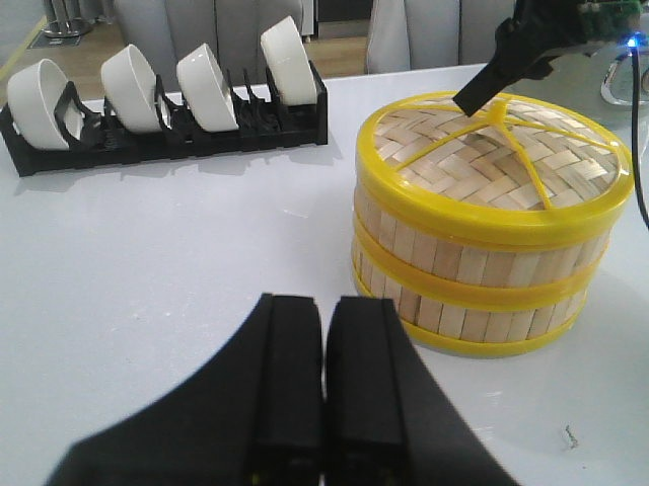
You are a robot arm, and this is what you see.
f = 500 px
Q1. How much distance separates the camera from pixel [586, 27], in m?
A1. I'd estimate 0.320 metres.

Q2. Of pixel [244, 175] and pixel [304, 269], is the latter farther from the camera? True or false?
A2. False

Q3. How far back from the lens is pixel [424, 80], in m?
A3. The depth is 0.882 metres.

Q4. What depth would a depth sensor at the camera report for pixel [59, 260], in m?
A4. Its depth is about 0.509 metres.

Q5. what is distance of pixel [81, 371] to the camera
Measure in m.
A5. Somewhere near 0.404 metres.

